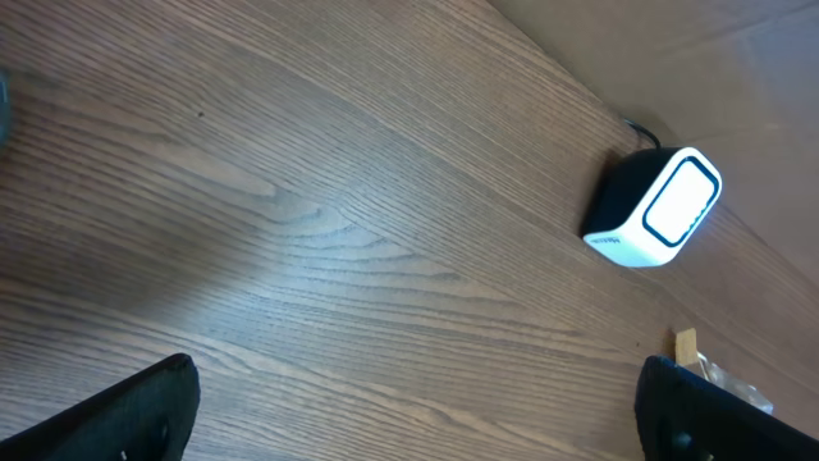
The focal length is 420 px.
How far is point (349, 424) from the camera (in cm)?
35.5
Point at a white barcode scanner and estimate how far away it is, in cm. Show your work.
Location: (660, 187)
Edges: (620, 264), (682, 147)
Apparent size = √((682 - 620)² + (264 - 147)²) = 132 px
Real size ≈ 14.0 cm
Distance = focal length × real size / apparent size = 420 × 14.0 / 132 = 44.5 cm
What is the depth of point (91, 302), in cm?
27.2
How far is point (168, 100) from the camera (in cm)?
28.8
